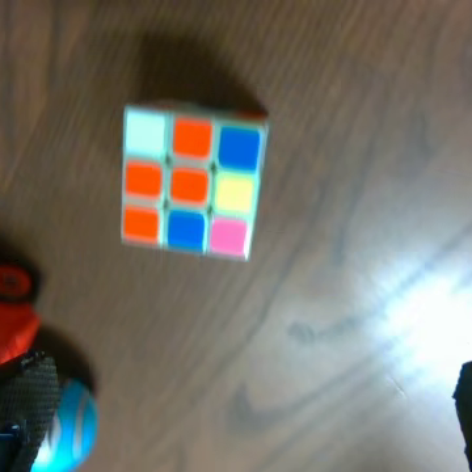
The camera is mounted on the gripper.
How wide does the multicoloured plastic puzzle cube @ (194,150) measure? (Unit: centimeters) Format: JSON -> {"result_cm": 5.5}
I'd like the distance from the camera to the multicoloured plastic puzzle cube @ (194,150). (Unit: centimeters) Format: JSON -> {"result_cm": 16.6}
